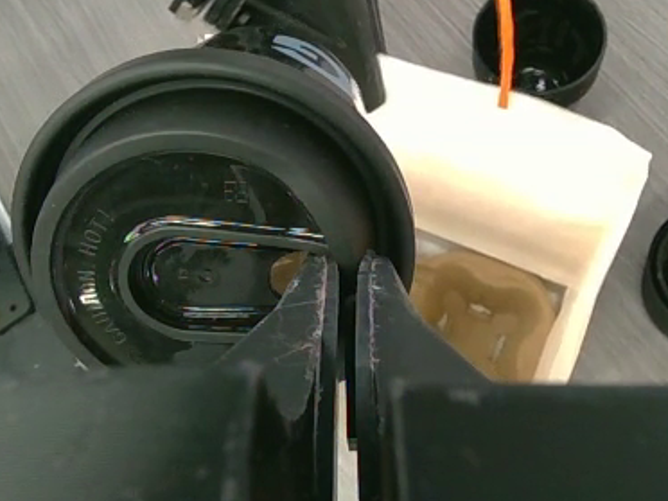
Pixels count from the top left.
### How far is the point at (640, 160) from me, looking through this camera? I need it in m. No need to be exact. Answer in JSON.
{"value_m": 0.29}

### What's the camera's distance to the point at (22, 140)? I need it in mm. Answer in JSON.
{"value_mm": 665}

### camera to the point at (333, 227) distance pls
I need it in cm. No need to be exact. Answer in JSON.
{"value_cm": 14}

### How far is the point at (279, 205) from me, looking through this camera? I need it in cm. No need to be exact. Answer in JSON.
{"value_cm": 14}

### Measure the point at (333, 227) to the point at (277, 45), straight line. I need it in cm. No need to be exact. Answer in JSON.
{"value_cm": 9}

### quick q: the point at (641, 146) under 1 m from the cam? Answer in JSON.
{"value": true}

